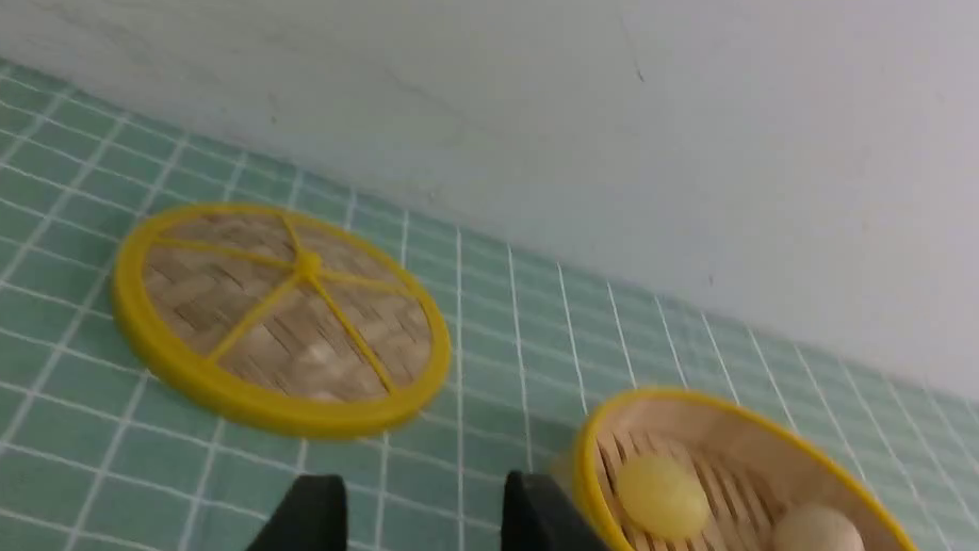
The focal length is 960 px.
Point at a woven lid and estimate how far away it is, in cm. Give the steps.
Location: (282, 303)
Opposite edges: (139, 280), (446, 366)
Apparent size = √((446 - 139)² + (366 - 280)²) = 319 px
True size ≈ 20.5 cm
Distance from the camera = focal length × true size / apparent size = 960 × 20.5 / 319 = 61.7 cm
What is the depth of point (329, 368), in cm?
58.1
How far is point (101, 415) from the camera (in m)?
0.513
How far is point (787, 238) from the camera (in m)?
0.849
